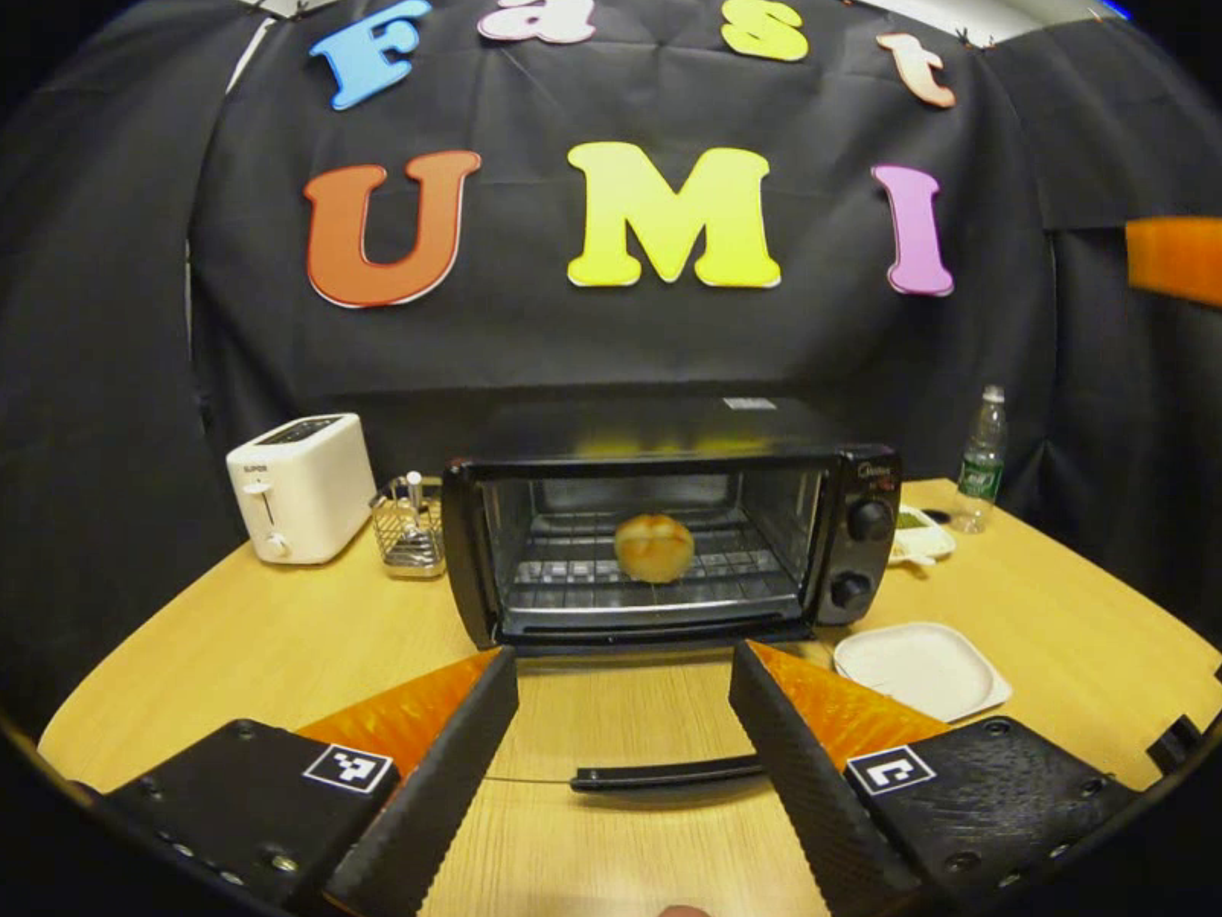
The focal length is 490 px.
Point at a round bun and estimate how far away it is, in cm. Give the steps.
Pixel: (657, 549)
Edges: (614, 549), (694, 549)
Apparent span = 694 - 614 = 80 px
True span: about 6.4 cm
Depth = focal length * true span / apparent span = 490 * 6.4 / 80 = 39.2 cm
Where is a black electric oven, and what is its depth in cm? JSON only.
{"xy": [663, 456], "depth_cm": 30.2}
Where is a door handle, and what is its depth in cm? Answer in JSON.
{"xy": [663, 774], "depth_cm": 21.8}
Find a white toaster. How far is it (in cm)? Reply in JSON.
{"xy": [297, 483], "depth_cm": 42.6}
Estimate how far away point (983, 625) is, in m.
0.332
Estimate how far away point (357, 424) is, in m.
0.571
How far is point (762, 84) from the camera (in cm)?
62.8
